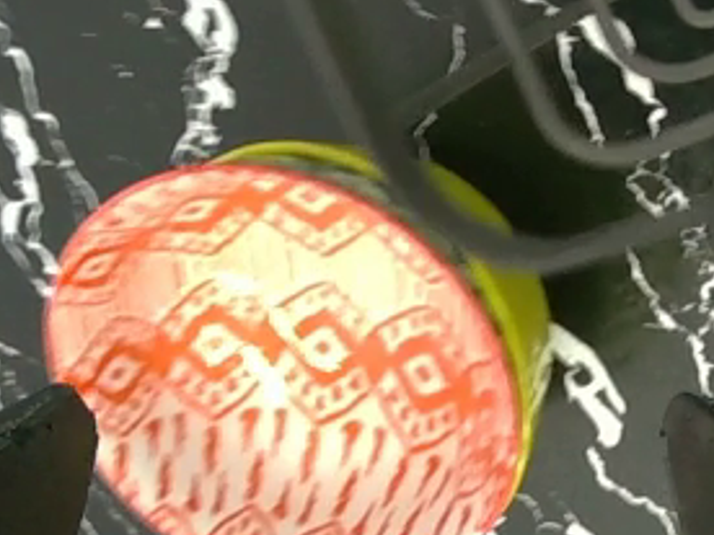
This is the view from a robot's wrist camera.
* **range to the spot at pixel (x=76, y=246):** 9.1 inches
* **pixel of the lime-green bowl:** (x=298, y=381)
